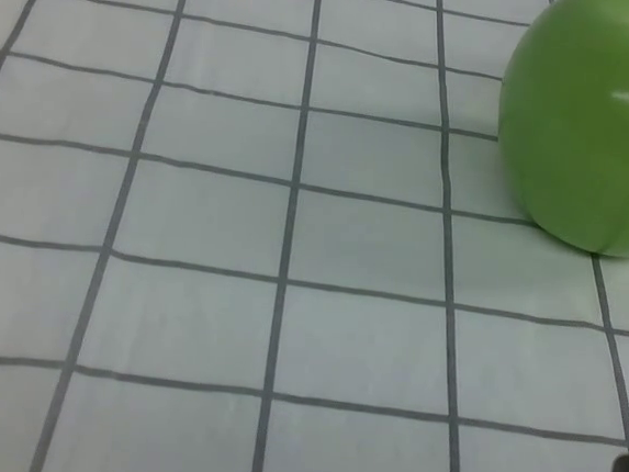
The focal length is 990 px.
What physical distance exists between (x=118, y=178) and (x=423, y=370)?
10.5 cm

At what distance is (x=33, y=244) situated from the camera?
10.60 inches

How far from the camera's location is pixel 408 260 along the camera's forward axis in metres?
0.29

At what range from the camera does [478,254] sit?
0.29m

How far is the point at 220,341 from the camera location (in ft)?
0.84

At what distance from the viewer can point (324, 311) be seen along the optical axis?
268mm

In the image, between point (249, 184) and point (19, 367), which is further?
point (249, 184)

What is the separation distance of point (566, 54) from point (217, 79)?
0.12m

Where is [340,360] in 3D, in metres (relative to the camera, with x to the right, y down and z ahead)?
(0.007, 0.032, 0.256)

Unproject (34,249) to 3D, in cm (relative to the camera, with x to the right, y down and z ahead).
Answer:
(-7.4, 0.4, 26.8)

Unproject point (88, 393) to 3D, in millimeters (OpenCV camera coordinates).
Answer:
(-53, 38, 238)

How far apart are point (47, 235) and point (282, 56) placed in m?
0.12

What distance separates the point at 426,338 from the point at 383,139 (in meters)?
0.08

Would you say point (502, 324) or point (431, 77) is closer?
point (502, 324)

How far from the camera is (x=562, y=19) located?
0.904ft

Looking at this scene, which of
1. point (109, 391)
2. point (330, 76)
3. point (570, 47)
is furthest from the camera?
point (330, 76)

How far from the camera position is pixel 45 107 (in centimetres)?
31.0

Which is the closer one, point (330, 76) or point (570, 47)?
point (570, 47)

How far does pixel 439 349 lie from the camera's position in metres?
0.27

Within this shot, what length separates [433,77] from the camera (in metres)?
0.36

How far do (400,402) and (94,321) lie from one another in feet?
0.26

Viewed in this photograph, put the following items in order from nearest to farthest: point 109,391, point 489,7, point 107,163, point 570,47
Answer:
point 109,391 → point 570,47 → point 107,163 → point 489,7

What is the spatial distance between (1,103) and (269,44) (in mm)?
95
